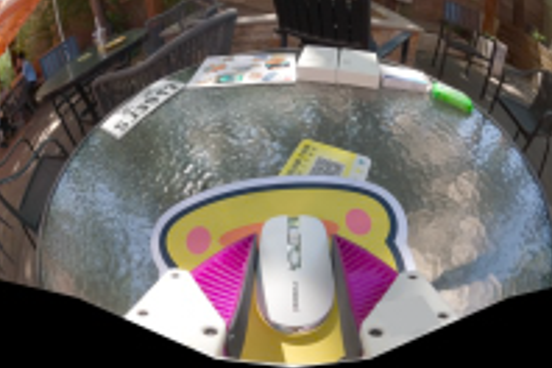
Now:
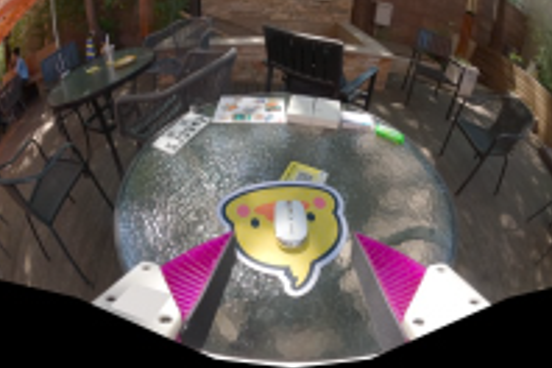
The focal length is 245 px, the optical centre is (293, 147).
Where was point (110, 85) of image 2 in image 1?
[93, 67]
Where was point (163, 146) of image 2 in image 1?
[111, 126]
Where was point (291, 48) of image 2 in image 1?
[305, 7]
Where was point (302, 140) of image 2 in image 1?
[322, 106]
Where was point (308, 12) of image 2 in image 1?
out of view
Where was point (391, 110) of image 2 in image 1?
hidden
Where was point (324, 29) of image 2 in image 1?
hidden
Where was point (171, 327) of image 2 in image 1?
on the gripper
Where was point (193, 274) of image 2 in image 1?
on the gripper
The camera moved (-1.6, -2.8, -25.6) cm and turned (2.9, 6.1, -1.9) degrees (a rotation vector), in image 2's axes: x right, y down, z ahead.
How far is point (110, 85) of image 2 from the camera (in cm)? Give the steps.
Match in image 1: (93, 67)
Lens distortion: too large to triangulate
Depth ~ 87.5 cm
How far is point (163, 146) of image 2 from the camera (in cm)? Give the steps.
Match in image 1: (111, 126)
Lens distortion: too large to triangulate
Depth ~ 56.2 cm
